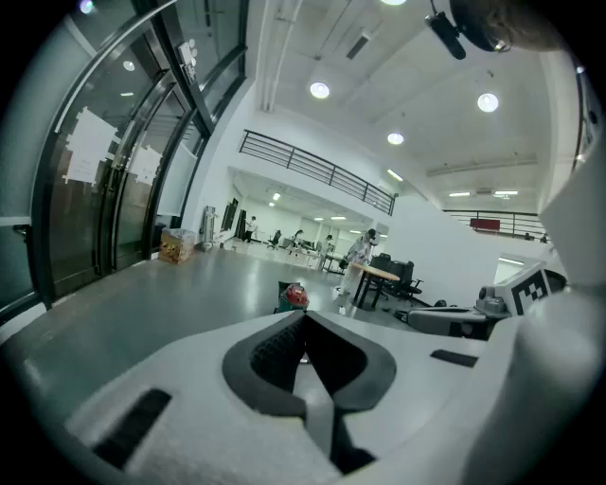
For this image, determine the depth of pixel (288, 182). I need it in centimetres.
418.5 centimetres.

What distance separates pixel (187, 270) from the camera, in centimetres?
189.7 centimetres.

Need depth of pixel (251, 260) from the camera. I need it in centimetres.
378.9 centimetres.

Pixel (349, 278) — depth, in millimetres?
3085 millimetres.

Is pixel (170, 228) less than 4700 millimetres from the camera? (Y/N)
Y.

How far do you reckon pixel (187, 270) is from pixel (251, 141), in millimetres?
4101 millimetres.

